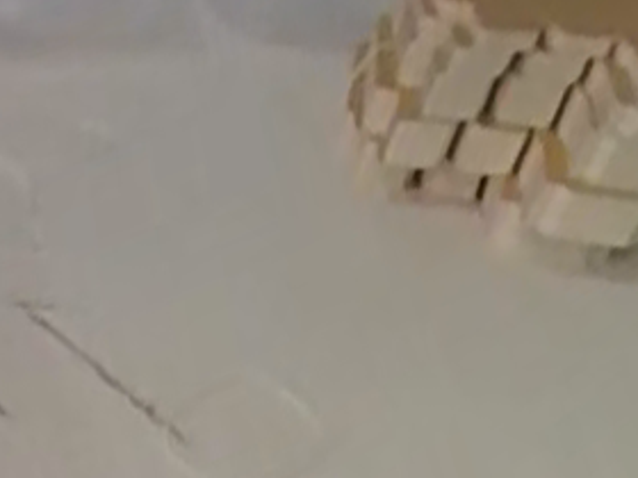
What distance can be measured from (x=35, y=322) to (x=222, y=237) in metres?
0.254

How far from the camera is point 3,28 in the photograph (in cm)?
75.4

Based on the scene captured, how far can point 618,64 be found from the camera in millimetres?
622

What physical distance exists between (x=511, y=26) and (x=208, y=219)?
230 millimetres

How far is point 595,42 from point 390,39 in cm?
11.3

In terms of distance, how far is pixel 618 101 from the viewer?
587 mm

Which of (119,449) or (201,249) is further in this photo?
(201,249)

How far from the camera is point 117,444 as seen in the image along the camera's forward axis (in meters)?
0.505

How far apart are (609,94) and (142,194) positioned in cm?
26.0

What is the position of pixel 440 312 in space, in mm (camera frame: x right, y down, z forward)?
(52, 32, 627)

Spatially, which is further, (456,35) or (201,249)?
(201,249)

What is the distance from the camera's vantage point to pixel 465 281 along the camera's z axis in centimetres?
62.7

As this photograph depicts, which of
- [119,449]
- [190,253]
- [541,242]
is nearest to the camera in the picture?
[119,449]

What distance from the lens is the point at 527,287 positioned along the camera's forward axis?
2.058 feet

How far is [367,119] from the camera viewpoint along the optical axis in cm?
67.2

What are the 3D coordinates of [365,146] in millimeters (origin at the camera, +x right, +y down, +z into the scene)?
(21, -42, 660)

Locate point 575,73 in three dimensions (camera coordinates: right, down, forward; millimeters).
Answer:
(107, -69, 624)

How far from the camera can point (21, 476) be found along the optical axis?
1.637ft

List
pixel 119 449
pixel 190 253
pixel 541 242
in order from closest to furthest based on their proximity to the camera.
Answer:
pixel 119 449, pixel 541 242, pixel 190 253

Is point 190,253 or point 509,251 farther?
point 190,253

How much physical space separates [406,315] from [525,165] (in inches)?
3.29

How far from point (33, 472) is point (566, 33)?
0.941 feet

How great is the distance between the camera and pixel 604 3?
0.621m
